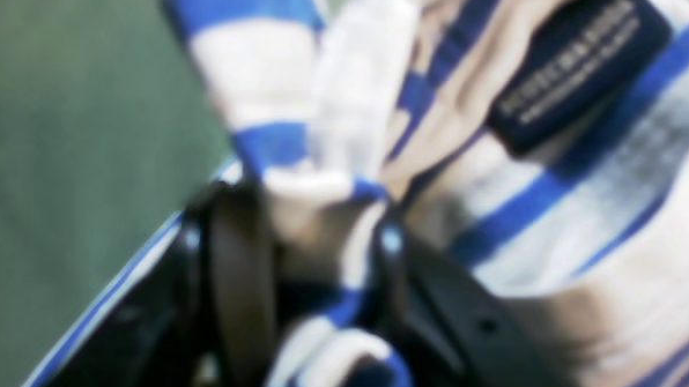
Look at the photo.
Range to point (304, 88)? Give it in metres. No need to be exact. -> Around 0.11 metres.
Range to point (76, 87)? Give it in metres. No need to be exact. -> Around 0.26 metres.
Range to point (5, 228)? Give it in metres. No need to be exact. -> Around 0.24 metres.
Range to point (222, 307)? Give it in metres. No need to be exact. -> Around 0.09 metres.
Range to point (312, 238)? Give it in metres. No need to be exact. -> Around 0.10 metres.
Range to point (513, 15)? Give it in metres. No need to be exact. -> Around 0.12 metres.
